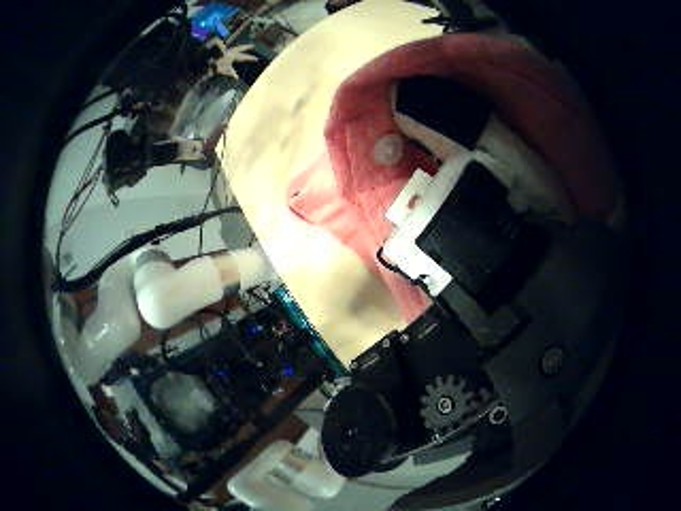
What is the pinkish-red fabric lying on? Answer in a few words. A pale yellow surface
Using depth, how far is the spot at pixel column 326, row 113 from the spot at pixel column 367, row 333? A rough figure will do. The distance from the spot at pixel column 326, row 113 to the spot at pixel column 367, row 333 is 0.39 m.
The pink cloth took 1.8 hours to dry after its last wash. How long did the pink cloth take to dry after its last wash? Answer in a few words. 1.8 hours
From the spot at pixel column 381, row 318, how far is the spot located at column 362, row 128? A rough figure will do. Measured in 3D, the distance from the spot at pixel column 381, row 318 to the spot located at column 362, row 128 is 0.28 m.
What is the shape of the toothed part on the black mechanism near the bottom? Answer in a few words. Round, like a gear
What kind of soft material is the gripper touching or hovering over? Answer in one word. Cloth
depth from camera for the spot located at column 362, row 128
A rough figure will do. The camera is separated from the spot located at column 362, row 128 by 0.17 m.
